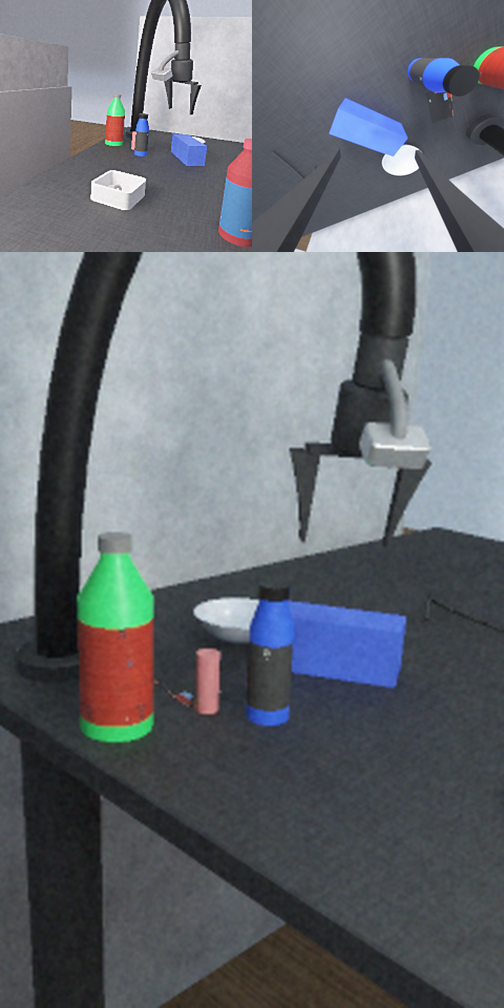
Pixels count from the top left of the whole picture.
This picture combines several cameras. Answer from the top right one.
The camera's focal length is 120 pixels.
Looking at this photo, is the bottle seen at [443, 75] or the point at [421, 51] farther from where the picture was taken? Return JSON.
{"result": "point at [421, 51]"}
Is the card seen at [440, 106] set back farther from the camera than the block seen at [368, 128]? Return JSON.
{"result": true}
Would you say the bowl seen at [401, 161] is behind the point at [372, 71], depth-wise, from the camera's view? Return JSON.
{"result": true}
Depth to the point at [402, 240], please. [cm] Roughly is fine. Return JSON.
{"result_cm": 46}
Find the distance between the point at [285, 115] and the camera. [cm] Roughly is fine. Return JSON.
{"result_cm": 27}
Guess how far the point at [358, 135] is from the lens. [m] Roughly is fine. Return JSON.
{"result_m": 0.23}
